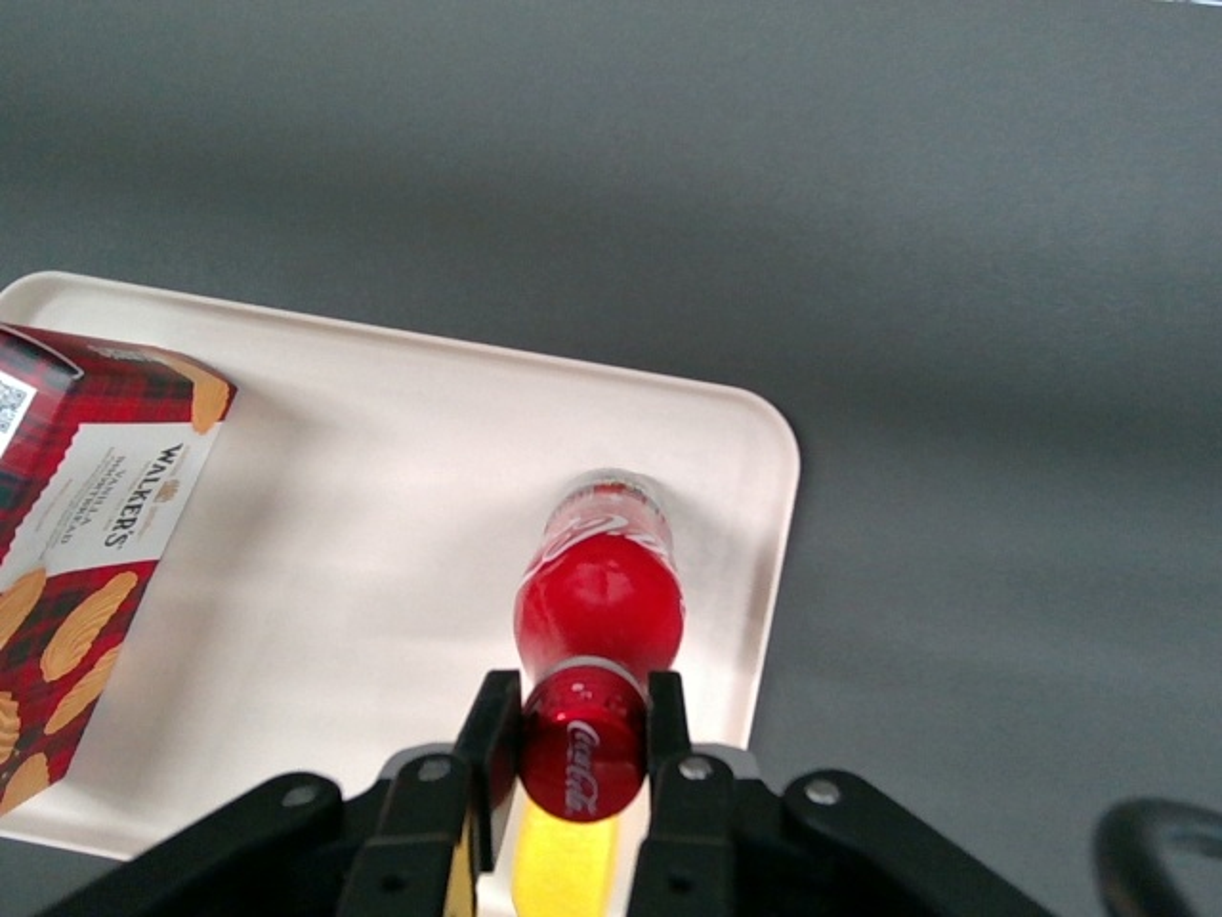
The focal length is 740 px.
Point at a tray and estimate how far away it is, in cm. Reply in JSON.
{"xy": [384, 537], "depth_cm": 34.7}
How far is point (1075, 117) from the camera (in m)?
0.327
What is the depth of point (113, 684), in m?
0.356
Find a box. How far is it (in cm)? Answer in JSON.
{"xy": [86, 575], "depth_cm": 31.3}
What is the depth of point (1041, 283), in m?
0.329
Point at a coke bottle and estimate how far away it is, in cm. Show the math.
Position in the image: (596, 616)
Endpoints: (518, 652), (676, 652)
Size in pixels = 676 - 518 = 158 px
True size ≈ 4.2 cm
Distance = focal length * true size / size in pixels = 740 * 4.2 / 158 = 19.7 cm
